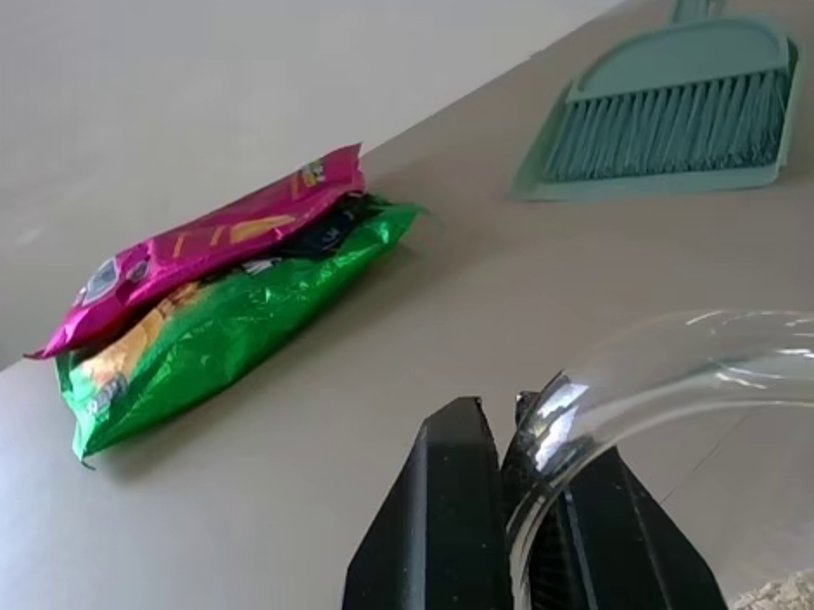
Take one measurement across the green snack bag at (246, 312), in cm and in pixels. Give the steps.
Actual size: about 18.9 cm
Endpoints: (73, 410), (413, 218)
Size in pixels = sqrt((413 - 73)^2 + (410 - 218)^2) = 390 px
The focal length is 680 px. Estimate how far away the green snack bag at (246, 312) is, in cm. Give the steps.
Depth = focal length * actual size / size in pixels = 680 * 18.9 / 390 = 33.0 cm
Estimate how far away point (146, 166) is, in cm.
56.2
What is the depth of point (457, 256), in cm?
34.7
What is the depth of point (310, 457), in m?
0.26
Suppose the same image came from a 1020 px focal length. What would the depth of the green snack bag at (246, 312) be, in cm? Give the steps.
Depth = focal length * actual size / size in pixels = 1020 * 18.9 / 390 = 49.4 cm
